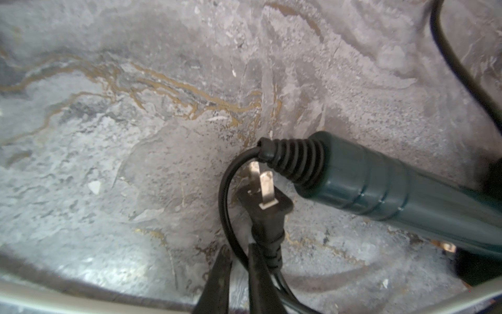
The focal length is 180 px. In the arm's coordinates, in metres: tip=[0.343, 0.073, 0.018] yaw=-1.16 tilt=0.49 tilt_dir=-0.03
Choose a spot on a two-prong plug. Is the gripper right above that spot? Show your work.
Two-prong plug: at (267, 206)
Spot straight below the gripper: (240, 250)
Offset right in the image: about 0.011 m
Offset up in the image: about 0.026 m
Image right, in the arm's axes = (cos(yaw), sin(yaw)) = (cos(-1.16), sin(-1.16)) = (0.399, -0.917)
Image up, in the arm's axes = (-sin(yaw), cos(yaw)) = (0.917, 0.399)
Move = offset right * image right + offset up * image up = 0.011 * (0.399, -0.917) + 0.026 * (0.917, 0.399) = (0.028, 0.000) m
Goal = tip + move = (0.343, 0.073) + (0.028, 0.000) = (0.371, 0.073) m
Distance to move = sqrt(0.028^2 + 0.000^2) = 0.028 m
Lined up (within 0.02 m)? 0.028 >= 0.02, so no
